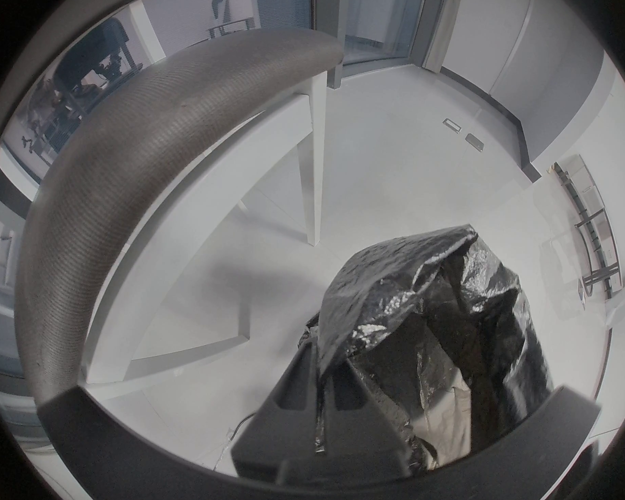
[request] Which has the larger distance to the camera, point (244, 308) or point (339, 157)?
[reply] point (339, 157)
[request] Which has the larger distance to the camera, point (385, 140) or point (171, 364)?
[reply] point (385, 140)
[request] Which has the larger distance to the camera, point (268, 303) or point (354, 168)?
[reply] point (354, 168)
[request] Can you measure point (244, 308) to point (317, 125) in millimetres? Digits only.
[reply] 445
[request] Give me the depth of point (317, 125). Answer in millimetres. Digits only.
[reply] 164
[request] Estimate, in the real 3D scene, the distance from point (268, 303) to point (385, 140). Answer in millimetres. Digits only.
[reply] 782
